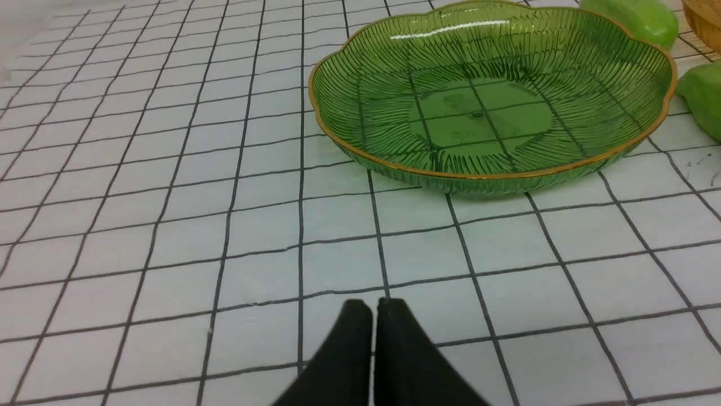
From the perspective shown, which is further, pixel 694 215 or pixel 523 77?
pixel 523 77

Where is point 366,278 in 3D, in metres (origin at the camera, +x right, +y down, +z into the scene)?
(0.002, 0.039, 0.286)

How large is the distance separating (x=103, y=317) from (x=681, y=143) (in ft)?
1.234

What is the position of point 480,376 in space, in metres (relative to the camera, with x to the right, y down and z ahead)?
(0.054, 0.077, 0.236)

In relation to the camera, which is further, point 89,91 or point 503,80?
point 89,91

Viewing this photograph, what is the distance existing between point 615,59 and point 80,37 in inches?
22.61

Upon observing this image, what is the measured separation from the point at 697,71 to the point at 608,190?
0.393 feet

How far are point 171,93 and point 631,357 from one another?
0.426 meters

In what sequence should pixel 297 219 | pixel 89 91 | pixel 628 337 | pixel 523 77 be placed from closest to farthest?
pixel 628 337 < pixel 297 219 < pixel 523 77 < pixel 89 91

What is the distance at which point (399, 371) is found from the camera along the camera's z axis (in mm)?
84

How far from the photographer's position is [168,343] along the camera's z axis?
0.269 m

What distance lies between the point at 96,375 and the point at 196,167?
0.171 meters

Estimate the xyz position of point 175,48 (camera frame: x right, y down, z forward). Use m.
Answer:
(-0.202, -0.173, 0.550)

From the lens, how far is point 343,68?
419 millimetres

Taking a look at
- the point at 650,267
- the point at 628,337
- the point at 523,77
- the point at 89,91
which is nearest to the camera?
the point at 628,337

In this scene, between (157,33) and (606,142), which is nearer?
(606,142)

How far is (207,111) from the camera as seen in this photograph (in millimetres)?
445

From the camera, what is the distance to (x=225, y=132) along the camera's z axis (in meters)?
0.417

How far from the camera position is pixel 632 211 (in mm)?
300

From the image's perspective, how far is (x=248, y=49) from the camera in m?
0.530

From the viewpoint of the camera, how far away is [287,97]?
447 millimetres

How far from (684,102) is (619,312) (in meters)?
0.208

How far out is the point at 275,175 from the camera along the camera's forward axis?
36.6cm
